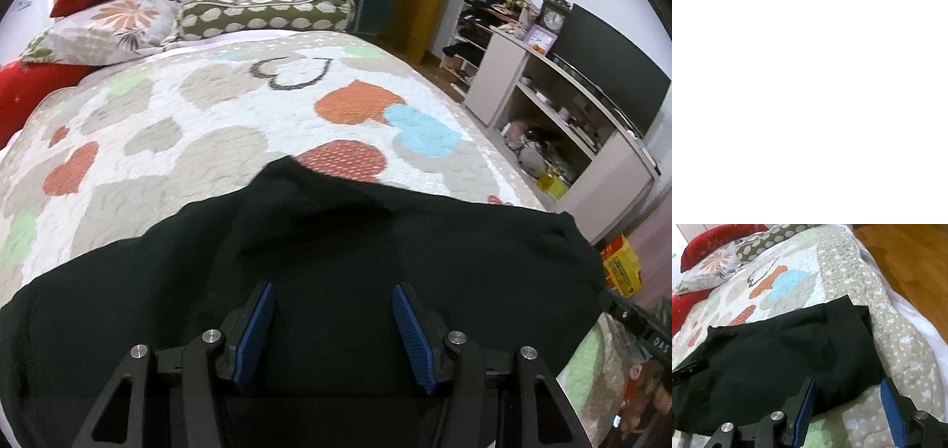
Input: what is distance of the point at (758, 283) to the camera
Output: 17.1 inches
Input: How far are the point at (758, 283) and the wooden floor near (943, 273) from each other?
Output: 41.3 inches
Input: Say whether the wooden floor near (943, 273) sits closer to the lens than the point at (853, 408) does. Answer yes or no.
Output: No
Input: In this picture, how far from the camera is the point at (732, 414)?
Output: 6.9 inches
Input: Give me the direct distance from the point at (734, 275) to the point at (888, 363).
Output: 31.8 inches
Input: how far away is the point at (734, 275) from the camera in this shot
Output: 29.4 inches
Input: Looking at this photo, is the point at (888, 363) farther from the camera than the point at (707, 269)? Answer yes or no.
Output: No
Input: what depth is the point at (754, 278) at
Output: 19.3 inches
